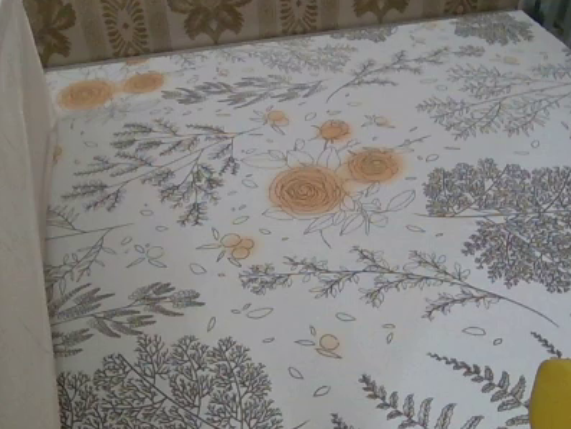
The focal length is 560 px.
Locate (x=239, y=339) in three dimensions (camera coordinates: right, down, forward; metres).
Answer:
(-0.019, 0.051, 0.234)

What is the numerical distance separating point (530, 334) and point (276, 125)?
0.180 meters

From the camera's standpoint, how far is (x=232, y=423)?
0.208m

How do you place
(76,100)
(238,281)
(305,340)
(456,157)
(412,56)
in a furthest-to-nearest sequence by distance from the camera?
(412,56) > (76,100) > (456,157) > (238,281) > (305,340)

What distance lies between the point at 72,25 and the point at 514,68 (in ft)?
1.073

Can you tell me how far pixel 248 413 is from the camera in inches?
8.31

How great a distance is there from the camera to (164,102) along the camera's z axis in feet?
1.194

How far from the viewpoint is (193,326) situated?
0.239 metres

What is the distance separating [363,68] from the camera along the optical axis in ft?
1.274

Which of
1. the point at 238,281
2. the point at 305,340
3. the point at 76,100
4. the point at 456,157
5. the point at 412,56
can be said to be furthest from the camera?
the point at 412,56

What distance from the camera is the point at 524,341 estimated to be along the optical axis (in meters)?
0.231

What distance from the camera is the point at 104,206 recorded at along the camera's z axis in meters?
0.294

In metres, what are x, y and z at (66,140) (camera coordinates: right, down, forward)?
(-0.135, -0.046, 0.337)

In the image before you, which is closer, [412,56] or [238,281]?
[238,281]

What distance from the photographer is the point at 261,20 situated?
1.487ft

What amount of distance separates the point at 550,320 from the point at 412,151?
0.119 metres

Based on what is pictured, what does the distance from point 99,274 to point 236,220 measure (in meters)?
0.071

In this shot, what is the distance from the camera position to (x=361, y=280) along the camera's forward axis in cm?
25.5

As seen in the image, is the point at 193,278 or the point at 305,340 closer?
the point at 305,340

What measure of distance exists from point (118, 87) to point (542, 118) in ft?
0.900

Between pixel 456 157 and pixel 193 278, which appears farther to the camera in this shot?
pixel 456 157

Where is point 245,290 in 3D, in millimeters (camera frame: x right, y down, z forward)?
(-18, 33, 252)

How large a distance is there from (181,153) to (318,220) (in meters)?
0.096
